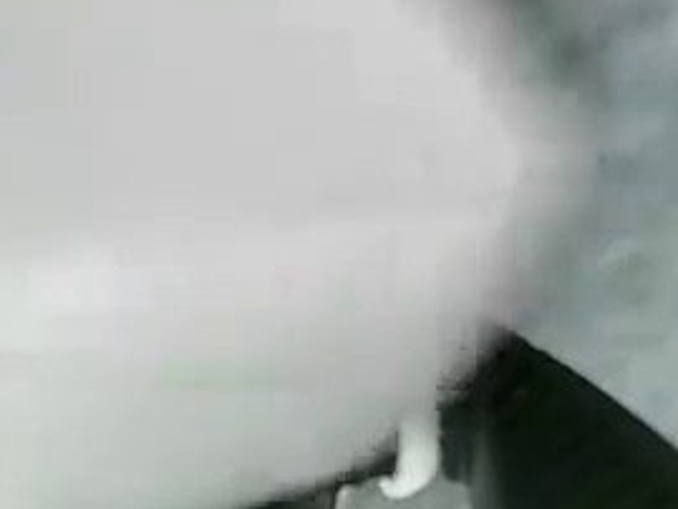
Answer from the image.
Of the surface at x=475, y=417 and the surface at x=656, y=79, the camera is closer to the surface at x=656, y=79.
Of the surface at x=649, y=51 and the surface at x=563, y=326, the camera is closer to the surface at x=649, y=51.
Of the surface at x=575, y=69 and the surface at x=507, y=422, the camera is closer to the surface at x=575, y=69.
Measured point to point, the surface at x=656, y=79 and the surface at x=475, y=417 are 4.4cm apart.
In the real scene, the surface at x=575, y=69 and the surface at x=580, y=46 are separated by 0.3cm, point to point.
